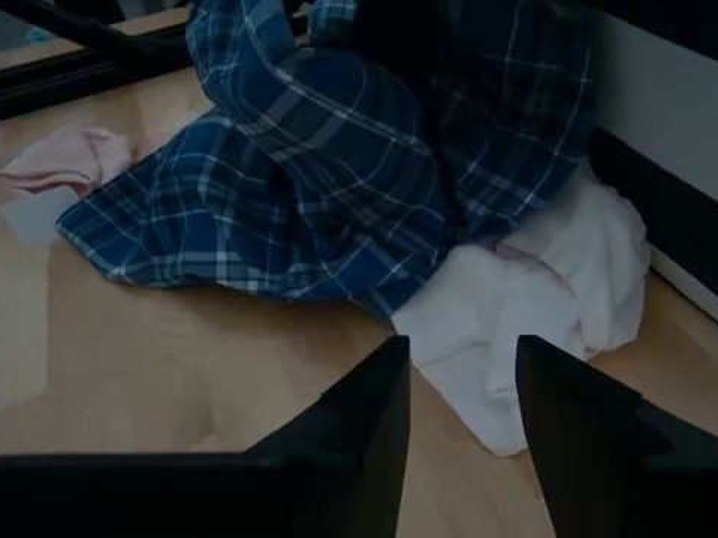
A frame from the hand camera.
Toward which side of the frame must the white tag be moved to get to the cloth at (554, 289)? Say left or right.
right
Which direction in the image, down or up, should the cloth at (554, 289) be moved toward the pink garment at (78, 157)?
up
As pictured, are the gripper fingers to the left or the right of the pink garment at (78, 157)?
right
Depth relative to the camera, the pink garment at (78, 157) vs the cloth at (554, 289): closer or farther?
farther
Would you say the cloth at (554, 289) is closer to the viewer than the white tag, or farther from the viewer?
closer
